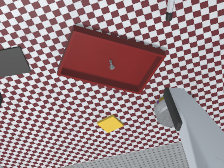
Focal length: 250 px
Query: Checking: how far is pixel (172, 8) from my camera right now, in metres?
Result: ~0.426 metres
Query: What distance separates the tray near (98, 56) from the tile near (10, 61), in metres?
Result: ~0.177 metres
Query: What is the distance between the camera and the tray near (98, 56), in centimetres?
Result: ~49.2 centimetres
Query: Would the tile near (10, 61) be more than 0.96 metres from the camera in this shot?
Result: no
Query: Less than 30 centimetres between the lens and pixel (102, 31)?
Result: no
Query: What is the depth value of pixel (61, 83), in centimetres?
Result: ~53.8 centimetres
